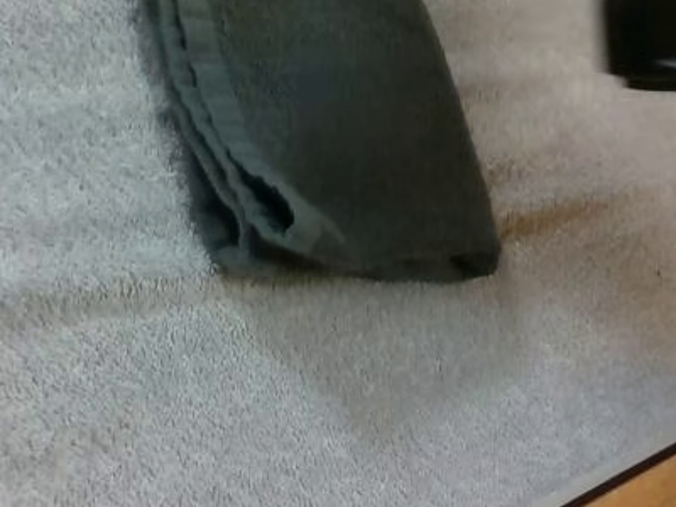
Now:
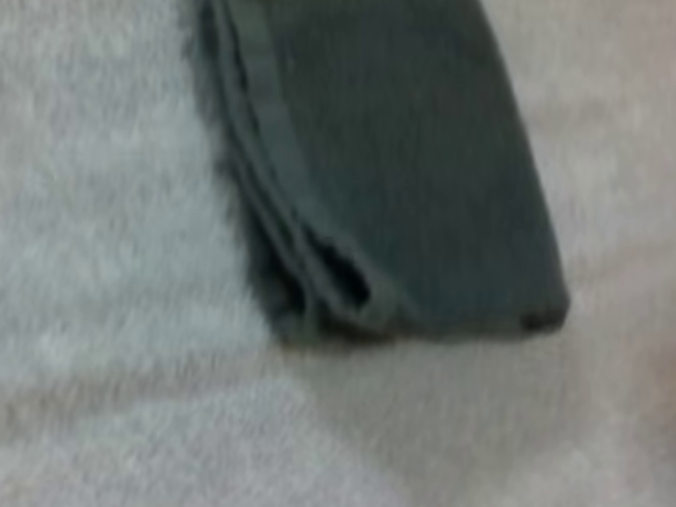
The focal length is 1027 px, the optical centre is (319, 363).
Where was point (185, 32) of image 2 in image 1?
[131, 3]
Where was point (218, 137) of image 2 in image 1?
[162, 92]
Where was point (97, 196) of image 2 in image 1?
[46, 137]
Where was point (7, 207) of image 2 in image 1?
out of view
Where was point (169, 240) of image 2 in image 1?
[114, 178]
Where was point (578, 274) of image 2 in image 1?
[515, 228]
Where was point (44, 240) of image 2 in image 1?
out of view
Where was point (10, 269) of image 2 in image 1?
out of view
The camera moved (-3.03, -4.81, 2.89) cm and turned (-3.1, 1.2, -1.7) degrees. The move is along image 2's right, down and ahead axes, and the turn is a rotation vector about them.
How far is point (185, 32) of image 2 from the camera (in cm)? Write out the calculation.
In image 1: (131, 3)
Lens distortion: small
With the camera's turn undone = (131, 3) rotated by (3.1, -1.2, 1.7) degrees = (116, -68)
Shift in y = -68 − 32 = -100 px
Pixels from centre = -68 − 363 = -431 px
Depth = (focal length × move down − pixels from centre × move ahead) ÷ shift = (1027 × (-4.81) − (-431) × 2.89) ÷ (-100) = (-4939.87 − (-1245.59)) ÷ (-100) = -3694.28 ÷ (-100) = 36.9 cm
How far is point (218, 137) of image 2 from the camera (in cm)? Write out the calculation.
In image 1: (162, 92)
Lens distortion: small
With the camera's turn undone = (162, 92) rotated by (3.1, -1.2, 1.7) degrees = (146, 26)
Shift in y = 26 − 137 = -111 px
Pixels from centre = 26 − 363 = -337 px
Depth = (focal length × move down − pixels from centre × move ahead) ÷ shift = (1027 × (-4.81) − (-337) × 2.89) ÷ (-111) = (-4939.87 − (-973.93)) ÷ (-111) = -3965.94 ÷ (-111) = 35.7 cm
